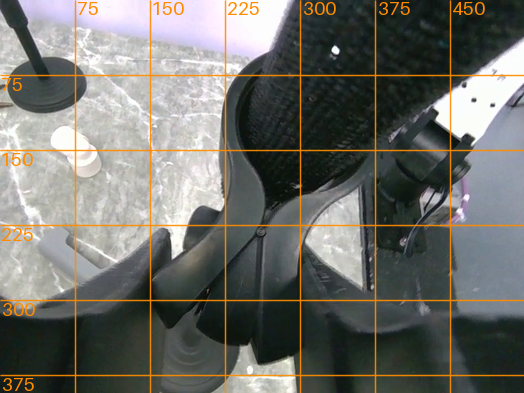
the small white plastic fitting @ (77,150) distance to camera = 17.2 inches
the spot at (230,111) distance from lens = 4.4 inches
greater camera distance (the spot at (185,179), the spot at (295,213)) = The spot at (185,179)
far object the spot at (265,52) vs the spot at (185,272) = The spot at (265,52)
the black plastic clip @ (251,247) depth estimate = 4.2 inches
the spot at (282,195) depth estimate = 4.7 inches
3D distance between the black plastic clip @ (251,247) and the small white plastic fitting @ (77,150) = 16.1 inches
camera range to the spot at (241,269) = 4.1 inches
